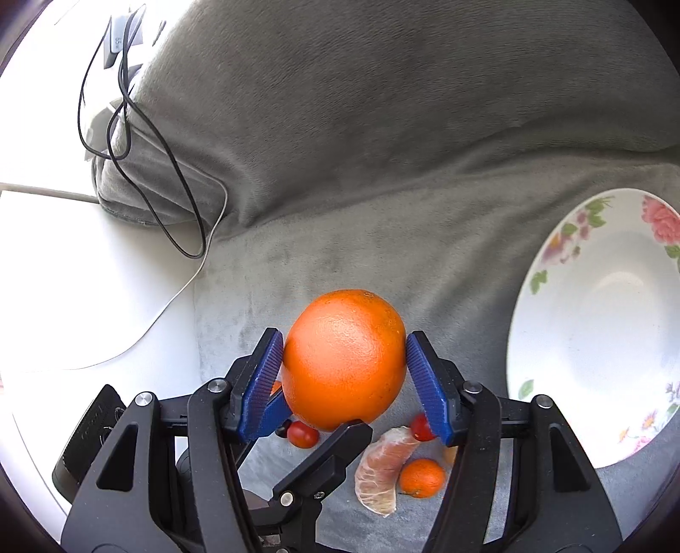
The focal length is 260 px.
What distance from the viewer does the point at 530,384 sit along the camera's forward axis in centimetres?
10.5

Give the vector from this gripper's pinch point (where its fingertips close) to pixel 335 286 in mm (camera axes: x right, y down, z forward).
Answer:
(-6, -22, 86)

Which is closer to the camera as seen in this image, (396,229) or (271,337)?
(271,337)

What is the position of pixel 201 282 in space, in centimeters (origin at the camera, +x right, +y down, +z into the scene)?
(-21.0, 2.1, 35.1)

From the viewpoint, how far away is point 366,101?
12.4 centimetres

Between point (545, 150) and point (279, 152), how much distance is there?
0.640 ft

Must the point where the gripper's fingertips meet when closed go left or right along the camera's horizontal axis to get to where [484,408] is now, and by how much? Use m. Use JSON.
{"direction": "right", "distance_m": 0.040}

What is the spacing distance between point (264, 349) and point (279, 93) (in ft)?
0.41

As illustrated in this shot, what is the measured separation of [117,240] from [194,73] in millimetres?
303

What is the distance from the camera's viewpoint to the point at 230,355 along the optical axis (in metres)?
0.30

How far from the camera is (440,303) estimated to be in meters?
0.17

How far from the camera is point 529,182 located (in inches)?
5.30

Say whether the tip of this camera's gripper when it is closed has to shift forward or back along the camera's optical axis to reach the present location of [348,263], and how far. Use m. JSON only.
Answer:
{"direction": "forward", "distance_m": 0.080}

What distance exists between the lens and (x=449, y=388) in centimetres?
7.1

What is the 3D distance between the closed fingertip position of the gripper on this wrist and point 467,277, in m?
0.09

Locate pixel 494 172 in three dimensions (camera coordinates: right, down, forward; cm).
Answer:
(11.0, -7.0, 15.7)

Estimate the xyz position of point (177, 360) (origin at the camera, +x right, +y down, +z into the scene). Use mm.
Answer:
(-259, 144, 334)

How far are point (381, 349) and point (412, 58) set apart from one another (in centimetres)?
13.3

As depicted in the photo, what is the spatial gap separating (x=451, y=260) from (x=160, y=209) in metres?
0.33

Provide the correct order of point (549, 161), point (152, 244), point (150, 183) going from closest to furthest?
1. point (549, 161)
2. point (150, 183)
3. point (152, 244)

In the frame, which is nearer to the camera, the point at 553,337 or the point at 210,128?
the point at 553,337

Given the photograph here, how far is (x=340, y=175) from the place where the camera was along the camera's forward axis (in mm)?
215

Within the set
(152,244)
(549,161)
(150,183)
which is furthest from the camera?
(152,244)

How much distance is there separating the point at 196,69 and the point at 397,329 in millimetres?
161

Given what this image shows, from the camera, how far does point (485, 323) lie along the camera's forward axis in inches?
5.78

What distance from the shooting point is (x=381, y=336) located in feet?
0.35

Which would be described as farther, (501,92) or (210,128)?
(210,128)
